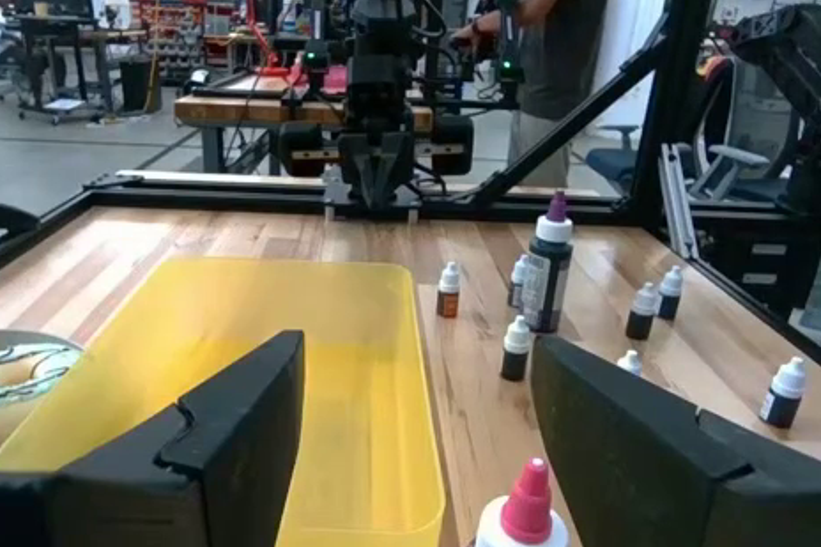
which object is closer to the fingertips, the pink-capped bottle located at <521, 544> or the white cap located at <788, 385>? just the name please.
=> The pink-capped bottle
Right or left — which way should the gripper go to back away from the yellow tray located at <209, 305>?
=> Right
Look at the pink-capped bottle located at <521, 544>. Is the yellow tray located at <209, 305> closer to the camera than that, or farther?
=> Farther
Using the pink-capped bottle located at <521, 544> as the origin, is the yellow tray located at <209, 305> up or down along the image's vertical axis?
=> Up
